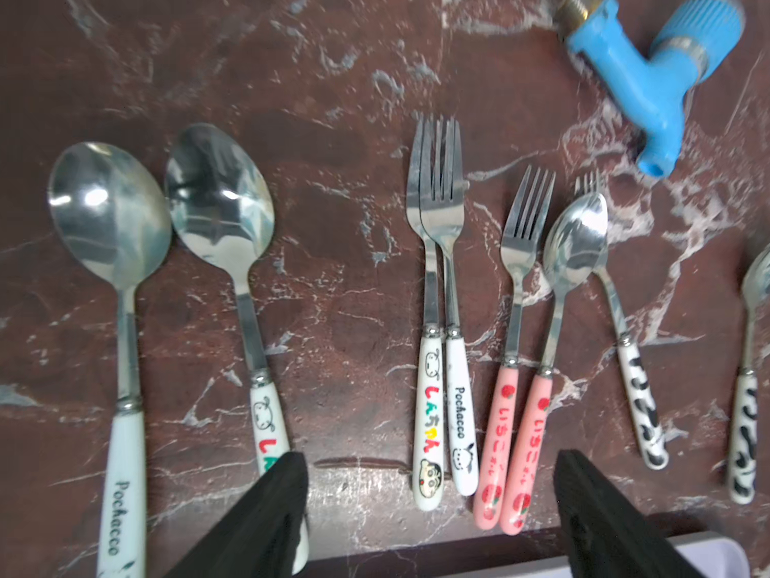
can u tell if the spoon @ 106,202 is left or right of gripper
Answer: left
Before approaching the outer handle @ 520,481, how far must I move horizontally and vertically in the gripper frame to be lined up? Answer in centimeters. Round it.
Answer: right: 5 centimeters, down: 9 centimeters
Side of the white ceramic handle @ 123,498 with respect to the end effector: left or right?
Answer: left
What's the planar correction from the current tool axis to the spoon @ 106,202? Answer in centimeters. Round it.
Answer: left: 12 centimeters, up: 5 centimeters
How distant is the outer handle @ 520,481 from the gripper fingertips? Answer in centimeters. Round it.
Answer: 12 centimeters
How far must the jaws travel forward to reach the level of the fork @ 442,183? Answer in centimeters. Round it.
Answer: 11 centimeters
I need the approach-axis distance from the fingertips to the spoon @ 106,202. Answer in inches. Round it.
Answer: 2 inches
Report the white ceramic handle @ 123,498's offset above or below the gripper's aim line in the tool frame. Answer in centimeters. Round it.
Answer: down: 5 centimeters
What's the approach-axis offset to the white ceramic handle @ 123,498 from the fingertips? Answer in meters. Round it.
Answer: 0.02 meters
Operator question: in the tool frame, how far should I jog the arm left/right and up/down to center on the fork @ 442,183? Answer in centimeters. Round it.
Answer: right: 1 centimeter, up: 5 centimeters
